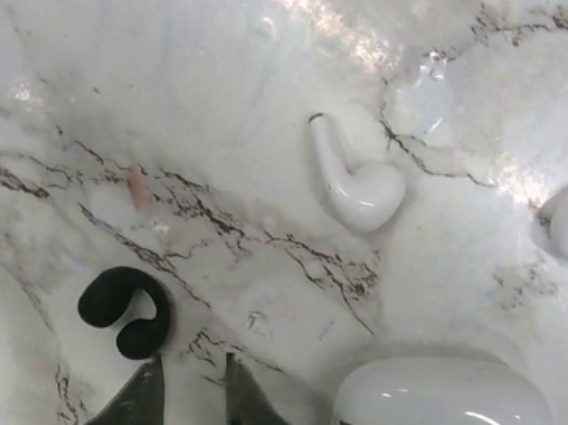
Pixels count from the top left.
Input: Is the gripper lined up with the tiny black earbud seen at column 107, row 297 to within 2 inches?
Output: yes
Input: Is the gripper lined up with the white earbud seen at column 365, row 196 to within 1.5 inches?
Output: no
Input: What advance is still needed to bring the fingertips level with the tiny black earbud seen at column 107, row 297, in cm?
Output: 3.3 centimeters ahead.
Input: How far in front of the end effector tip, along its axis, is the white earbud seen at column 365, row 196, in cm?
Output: 3.4 centimeters from the fingertips.
